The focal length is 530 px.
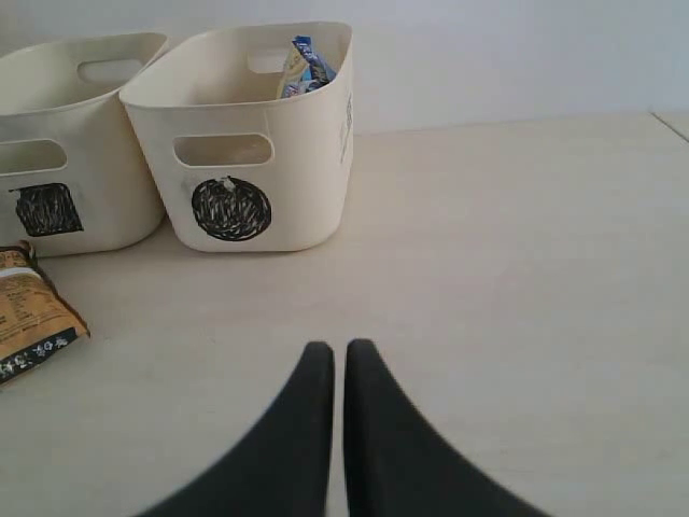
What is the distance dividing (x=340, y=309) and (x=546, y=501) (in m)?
0.19

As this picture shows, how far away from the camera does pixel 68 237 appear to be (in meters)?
0.49

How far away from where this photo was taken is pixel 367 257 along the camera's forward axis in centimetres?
46.2

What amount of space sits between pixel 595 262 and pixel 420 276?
13.9 centimetres

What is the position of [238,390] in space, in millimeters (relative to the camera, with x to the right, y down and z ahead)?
(-71, 104, 353)

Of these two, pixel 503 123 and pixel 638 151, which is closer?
pixel 638 151

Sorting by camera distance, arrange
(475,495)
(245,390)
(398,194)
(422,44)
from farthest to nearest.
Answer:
(422,44) > (398,194) > (245,390) > (475,495)

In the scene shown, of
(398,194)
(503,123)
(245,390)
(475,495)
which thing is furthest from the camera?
(503,123)

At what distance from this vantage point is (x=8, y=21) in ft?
2.02

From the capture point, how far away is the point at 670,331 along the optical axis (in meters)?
0.36

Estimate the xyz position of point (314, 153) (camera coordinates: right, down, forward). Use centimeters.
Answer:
(-2.4, -6.4, 42.3)

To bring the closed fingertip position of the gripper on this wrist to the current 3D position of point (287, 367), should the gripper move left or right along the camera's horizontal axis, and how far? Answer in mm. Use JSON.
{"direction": "left", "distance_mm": 39}

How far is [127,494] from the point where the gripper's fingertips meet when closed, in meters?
0.24

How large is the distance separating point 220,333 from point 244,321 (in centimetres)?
2.0

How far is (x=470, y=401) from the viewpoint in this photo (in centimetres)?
32.8

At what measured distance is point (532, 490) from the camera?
0.913 ft

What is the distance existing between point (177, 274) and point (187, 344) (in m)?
0.09

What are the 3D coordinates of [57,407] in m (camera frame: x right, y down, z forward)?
(-0.191, 0.115, 0.356)

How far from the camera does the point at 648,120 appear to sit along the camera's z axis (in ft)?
2.09

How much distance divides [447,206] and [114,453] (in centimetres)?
34.8

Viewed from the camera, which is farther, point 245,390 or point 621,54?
point 621,54

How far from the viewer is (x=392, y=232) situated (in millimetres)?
491

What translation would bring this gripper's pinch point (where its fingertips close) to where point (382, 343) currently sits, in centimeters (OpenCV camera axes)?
(2.7, 4.5, 25.5)

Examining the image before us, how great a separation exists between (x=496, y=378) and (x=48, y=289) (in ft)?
1.12

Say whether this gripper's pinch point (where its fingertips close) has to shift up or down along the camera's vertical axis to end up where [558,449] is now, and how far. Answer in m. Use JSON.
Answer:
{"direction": "down", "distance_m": 0.087}

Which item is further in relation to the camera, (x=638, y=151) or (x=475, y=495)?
(x=638, y=151)

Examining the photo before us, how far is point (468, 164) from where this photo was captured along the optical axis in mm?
588
